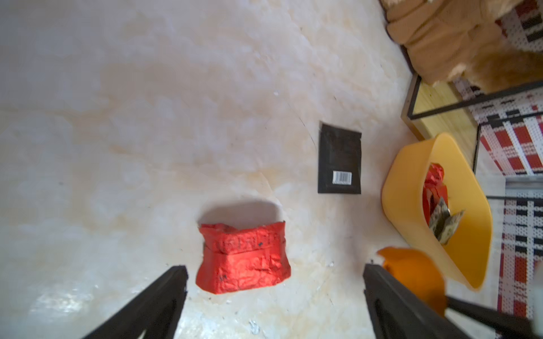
Roughly how much farther back than pixel 170,55 is the barcode located at 342,178? 87 mm
